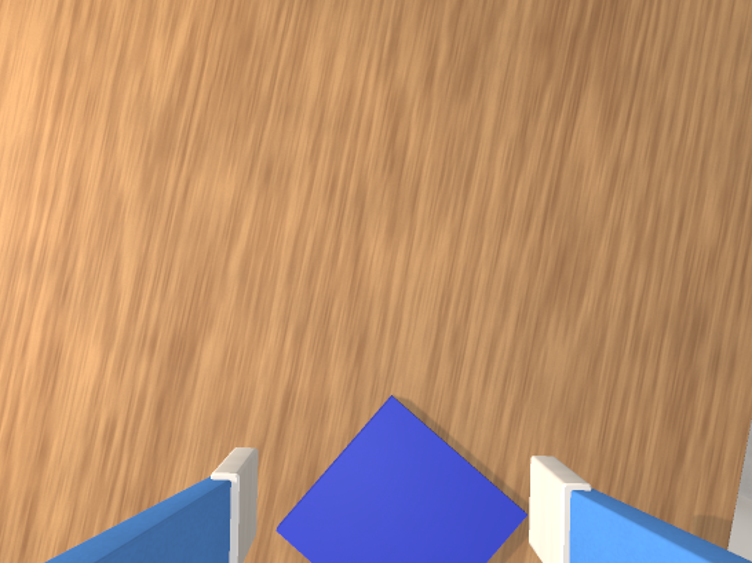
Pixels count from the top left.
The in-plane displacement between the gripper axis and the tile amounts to 1.0 cm to the right and 4.7 cm down.
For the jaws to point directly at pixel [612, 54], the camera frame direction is up.
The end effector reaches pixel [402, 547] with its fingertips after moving 1.0 cm to the right, 5.8 cm down and 7.8 cm forward.
